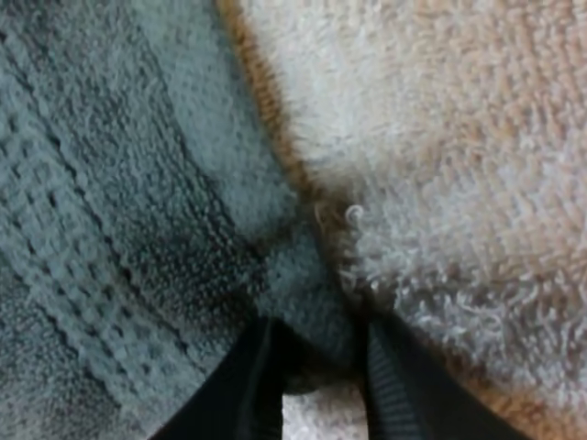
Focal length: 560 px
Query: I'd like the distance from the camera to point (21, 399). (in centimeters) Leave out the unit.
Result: 13.8
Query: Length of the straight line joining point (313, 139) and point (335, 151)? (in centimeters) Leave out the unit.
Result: 0.5
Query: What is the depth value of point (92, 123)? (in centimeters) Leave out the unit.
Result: 12.0
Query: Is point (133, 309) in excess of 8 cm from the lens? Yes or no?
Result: yes
